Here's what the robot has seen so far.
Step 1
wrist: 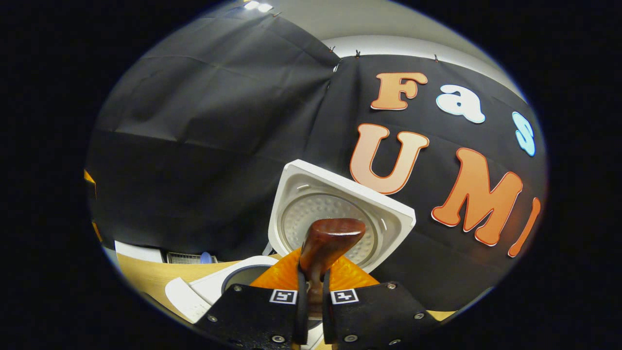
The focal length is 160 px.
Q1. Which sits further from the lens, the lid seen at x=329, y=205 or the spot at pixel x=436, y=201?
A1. The spot at pixel x=436, y=201

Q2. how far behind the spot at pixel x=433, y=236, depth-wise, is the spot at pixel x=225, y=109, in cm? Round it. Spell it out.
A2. Eleven centimetres

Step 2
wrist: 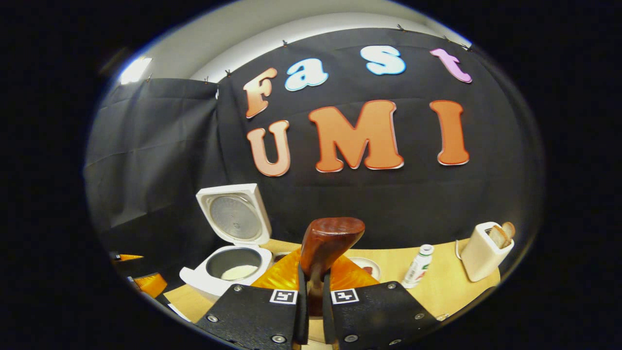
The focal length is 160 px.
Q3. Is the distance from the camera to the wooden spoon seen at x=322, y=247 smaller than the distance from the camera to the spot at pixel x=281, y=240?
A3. Yes

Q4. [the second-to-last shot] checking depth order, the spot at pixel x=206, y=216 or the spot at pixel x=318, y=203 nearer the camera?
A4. The spot at pixel x=318, y=203

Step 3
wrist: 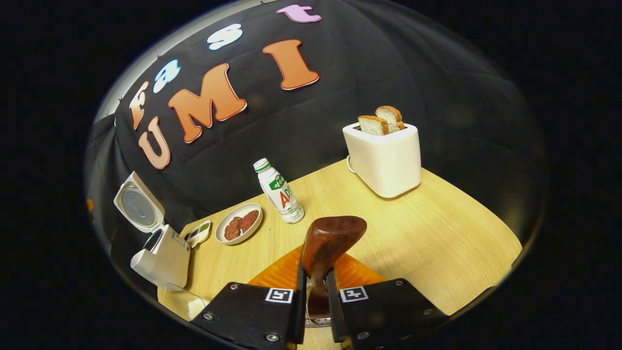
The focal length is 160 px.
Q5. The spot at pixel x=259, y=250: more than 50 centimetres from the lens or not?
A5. No

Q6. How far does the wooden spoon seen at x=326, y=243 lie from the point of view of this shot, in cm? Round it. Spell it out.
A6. Seven centimetres

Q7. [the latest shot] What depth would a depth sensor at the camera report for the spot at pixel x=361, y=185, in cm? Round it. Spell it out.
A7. Forty-three centimetres

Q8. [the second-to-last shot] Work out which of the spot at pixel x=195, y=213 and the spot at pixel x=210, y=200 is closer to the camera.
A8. The spot at pixel x=210, y=200

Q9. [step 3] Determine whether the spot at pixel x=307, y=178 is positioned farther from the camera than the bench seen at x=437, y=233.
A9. Yes

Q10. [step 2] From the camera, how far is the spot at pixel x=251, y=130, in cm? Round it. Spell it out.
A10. Eighty-three centimetres

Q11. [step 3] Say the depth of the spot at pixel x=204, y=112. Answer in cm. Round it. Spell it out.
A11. Fifty centimetres

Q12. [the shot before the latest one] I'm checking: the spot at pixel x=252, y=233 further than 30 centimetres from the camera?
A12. Yes

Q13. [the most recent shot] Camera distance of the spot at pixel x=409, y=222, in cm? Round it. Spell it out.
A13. Twenty-five centimetres

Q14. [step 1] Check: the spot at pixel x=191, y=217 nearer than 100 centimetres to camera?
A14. Yes

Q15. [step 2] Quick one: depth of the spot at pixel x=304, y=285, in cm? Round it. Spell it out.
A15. Seven centimetres

